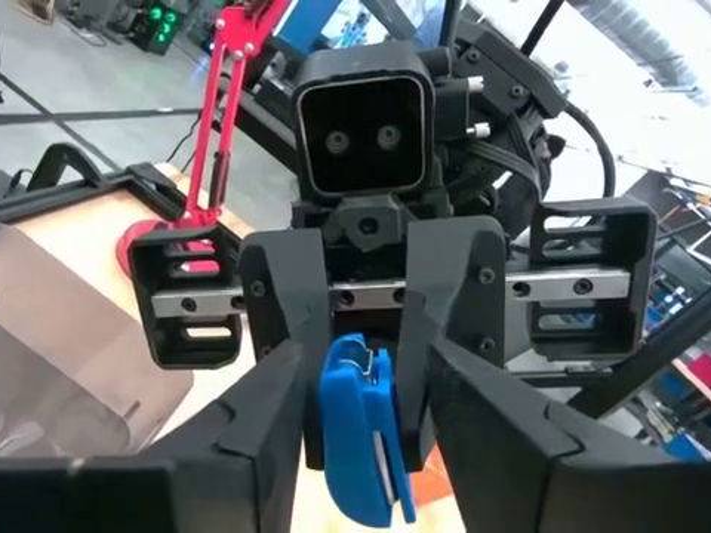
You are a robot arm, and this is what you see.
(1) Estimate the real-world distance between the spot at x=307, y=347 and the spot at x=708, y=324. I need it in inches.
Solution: ~28.1 in
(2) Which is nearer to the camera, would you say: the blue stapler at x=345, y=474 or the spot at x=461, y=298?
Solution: Should be the blue stapler at x=345, y=474.
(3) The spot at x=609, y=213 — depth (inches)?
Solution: 6.2 in.
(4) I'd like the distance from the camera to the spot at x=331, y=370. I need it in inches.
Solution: Looks like 3.9 in.
